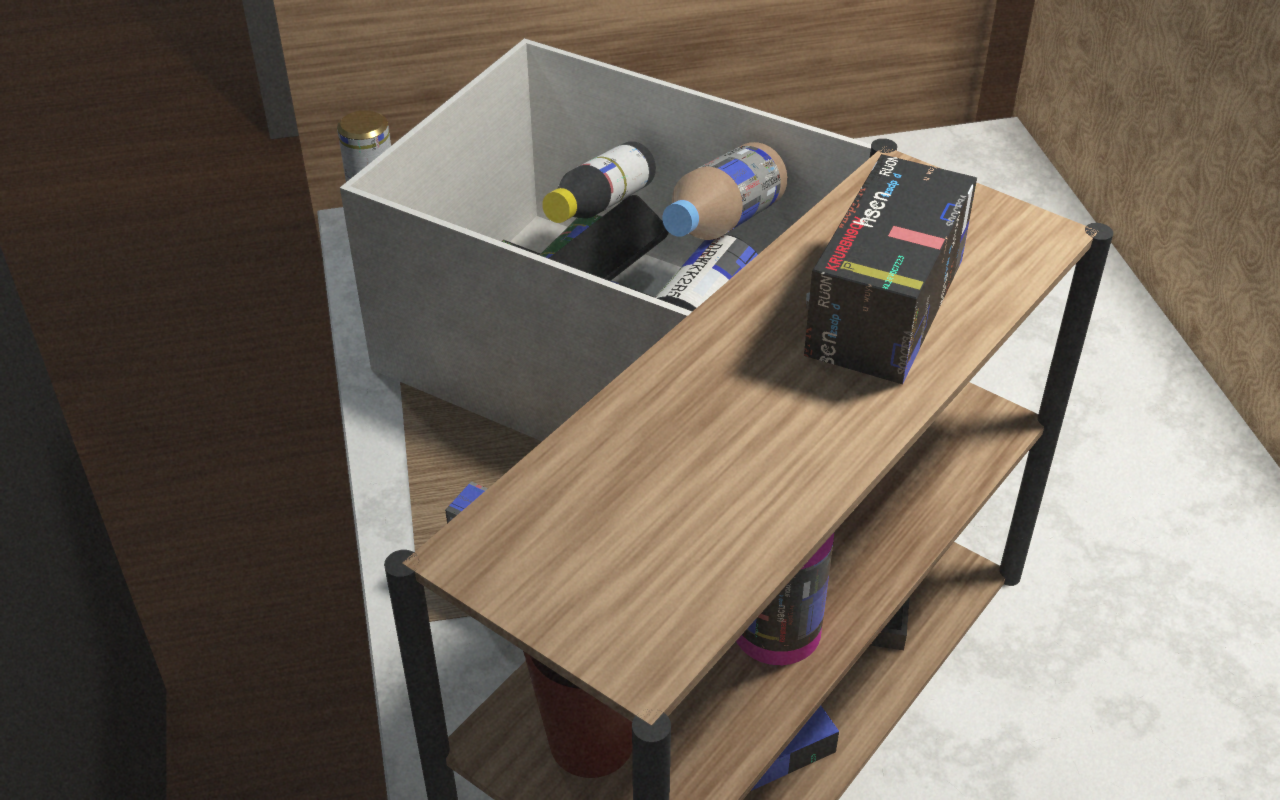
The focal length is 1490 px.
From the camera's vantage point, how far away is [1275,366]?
1.368 meters

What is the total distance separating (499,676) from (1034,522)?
45.8 cm

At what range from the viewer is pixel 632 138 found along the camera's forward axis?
59.93 inches

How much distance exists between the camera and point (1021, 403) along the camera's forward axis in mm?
1451

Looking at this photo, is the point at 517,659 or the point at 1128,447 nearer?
the point at 517,659

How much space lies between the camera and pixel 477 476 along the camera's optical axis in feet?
4.528

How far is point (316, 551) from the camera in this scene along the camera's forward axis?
7.859ft

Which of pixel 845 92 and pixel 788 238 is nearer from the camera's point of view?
pixel 788 238

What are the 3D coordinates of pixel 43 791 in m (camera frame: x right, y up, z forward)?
(-0.584, -0.384, 1.462)

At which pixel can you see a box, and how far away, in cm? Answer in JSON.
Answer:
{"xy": [888, 268], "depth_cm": 89.5}

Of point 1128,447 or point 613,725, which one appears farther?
point 1128,447

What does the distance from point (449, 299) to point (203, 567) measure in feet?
3.933

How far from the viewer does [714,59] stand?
1833 millimetres

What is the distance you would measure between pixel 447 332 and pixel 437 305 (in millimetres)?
30

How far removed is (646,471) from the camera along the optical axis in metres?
0.870

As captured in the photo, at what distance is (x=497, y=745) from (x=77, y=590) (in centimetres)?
97.2

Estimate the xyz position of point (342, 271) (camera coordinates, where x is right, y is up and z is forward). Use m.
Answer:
(-0.319, 0.138, 1.602)

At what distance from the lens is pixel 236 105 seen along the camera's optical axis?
334.9 cm
